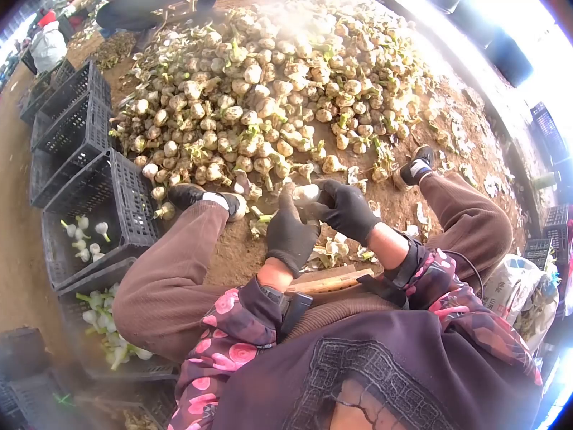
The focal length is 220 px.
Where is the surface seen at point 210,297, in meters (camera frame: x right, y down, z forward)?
(-0.136, 0.148, 0.359)

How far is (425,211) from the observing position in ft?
2.26

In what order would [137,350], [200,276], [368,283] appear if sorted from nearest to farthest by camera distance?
[368,283], [200,276], [137,350]

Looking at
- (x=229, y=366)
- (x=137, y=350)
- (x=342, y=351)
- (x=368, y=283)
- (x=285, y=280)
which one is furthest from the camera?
(x=137, y=350)

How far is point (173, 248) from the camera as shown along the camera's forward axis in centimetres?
38.6

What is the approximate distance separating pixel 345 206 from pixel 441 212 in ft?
1.18

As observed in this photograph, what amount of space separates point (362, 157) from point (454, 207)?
35.8cm

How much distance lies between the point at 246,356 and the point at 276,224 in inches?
8.15

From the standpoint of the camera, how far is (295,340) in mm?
224

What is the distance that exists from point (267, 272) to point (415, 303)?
24.8 cm

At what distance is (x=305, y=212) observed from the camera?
1.288ft

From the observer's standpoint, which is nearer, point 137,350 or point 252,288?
point 252,288

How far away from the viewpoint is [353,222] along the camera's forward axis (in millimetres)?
336

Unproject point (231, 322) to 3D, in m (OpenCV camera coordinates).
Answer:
(-0.073, 0.144, 0.265)

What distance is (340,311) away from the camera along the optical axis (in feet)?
1.00

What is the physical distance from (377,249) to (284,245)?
150mm

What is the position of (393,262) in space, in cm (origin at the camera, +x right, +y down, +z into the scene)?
(17.4, 7.4, 32.1)

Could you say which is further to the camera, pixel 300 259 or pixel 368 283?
pixel 368 283

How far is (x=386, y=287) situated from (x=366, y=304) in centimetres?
5.6

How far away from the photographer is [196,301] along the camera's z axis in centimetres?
33.6

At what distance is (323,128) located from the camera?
0.70 m

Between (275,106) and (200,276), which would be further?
(275,106)

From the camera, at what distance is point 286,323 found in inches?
12.17
